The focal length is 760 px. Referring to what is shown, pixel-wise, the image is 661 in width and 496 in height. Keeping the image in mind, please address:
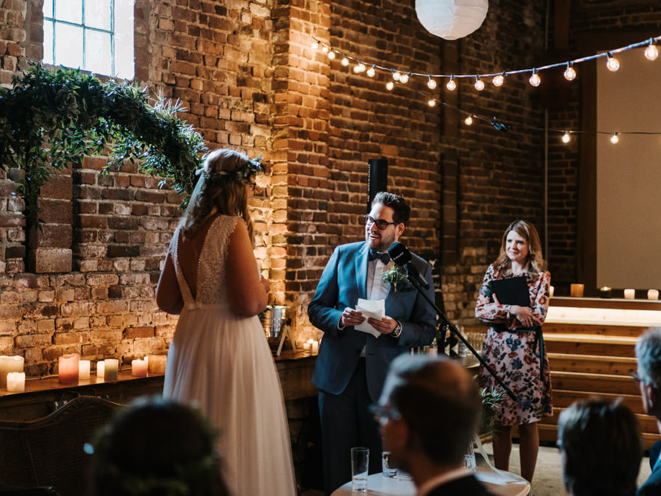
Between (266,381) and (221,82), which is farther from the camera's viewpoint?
(221,82)

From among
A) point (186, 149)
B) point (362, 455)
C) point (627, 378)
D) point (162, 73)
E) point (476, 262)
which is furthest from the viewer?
point (476, 262)

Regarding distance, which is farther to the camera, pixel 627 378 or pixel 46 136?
pixel 627 378

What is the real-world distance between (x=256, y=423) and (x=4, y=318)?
159cm

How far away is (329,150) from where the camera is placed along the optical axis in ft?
18.7

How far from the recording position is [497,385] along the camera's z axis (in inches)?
180

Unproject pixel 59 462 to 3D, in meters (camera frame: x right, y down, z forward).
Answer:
(-1.09, 0.86, 3.10)

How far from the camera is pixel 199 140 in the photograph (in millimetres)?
3970

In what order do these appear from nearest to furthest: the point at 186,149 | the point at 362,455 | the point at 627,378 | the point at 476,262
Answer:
the point at 362,455 < the point at 186,149 < the point at 627,378 < the point at 476,262

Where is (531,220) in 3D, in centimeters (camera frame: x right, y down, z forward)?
(211, -29, 796)

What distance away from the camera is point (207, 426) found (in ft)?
3.87

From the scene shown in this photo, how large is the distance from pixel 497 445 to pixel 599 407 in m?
3.21

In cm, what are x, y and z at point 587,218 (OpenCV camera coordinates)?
(266, -30, 788)

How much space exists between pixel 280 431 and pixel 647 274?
5.62 meters

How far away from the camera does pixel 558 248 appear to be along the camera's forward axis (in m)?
8.06

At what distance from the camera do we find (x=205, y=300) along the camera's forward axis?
9.87 feet

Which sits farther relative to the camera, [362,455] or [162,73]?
[162,73]

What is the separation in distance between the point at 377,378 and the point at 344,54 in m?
2.80

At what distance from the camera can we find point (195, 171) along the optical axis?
12.7ft

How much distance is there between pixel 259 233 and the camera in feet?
17.1

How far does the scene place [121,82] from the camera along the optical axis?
164 inches

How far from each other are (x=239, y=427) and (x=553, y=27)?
6.39 metres

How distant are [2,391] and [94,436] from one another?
2.27ft
